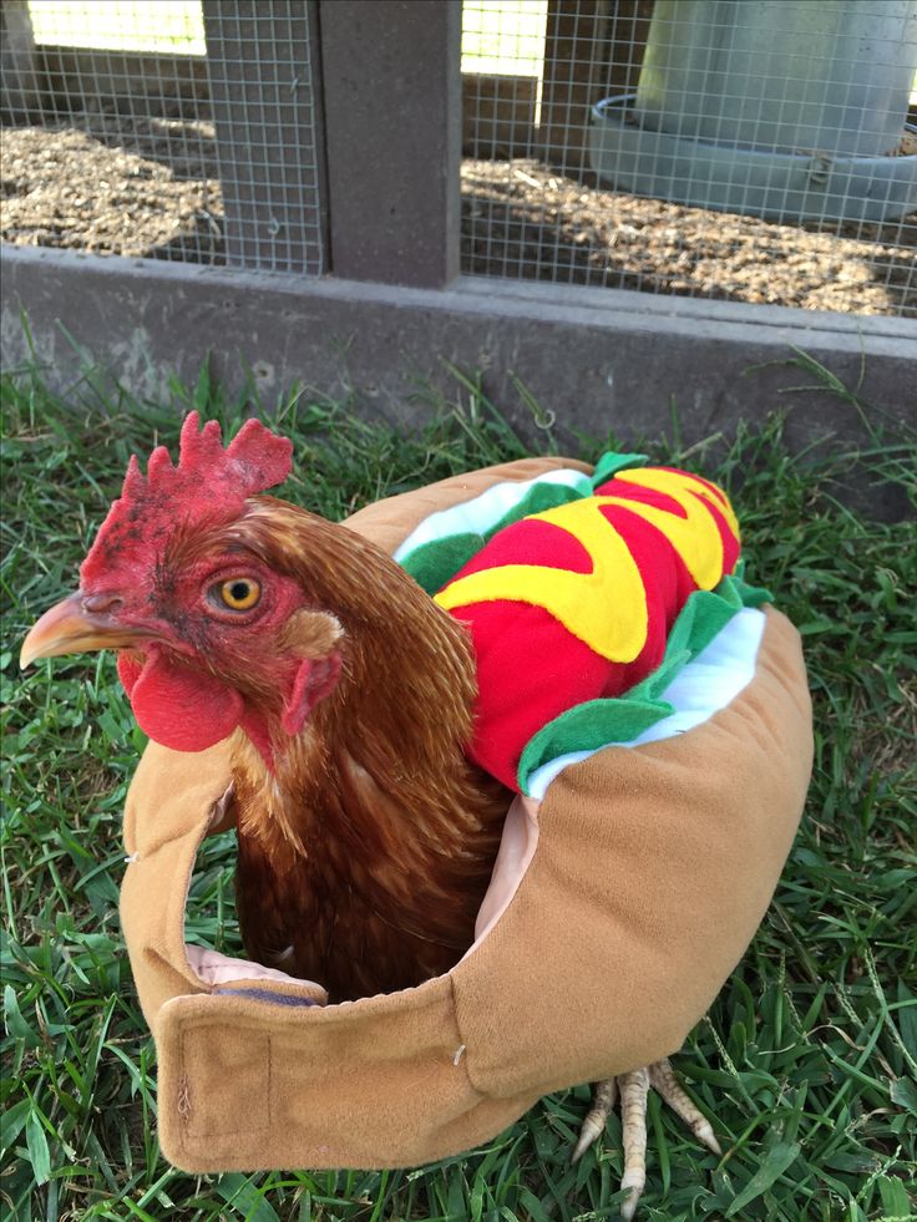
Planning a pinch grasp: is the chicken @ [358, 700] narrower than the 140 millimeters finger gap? no
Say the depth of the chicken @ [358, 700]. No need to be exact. approximately 538 millimeters
